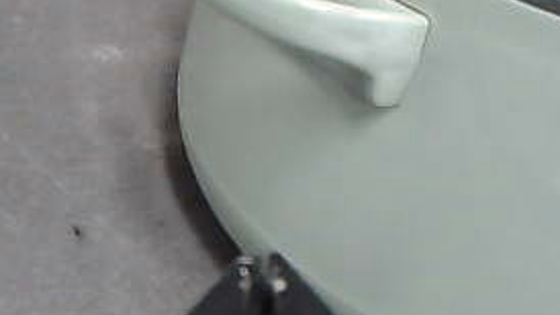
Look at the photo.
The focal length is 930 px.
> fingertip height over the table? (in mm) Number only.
125
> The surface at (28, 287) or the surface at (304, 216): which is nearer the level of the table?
surface at (28, 287)
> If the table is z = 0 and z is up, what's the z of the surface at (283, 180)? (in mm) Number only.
51
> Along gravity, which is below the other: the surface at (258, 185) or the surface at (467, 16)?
surface at (258, 185)
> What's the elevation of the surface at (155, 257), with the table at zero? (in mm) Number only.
0
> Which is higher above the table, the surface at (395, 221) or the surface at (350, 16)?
surface at (350, 16)
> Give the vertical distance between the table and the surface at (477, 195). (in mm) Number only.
81
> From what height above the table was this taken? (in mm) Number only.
219
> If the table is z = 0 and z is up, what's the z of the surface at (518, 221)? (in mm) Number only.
78
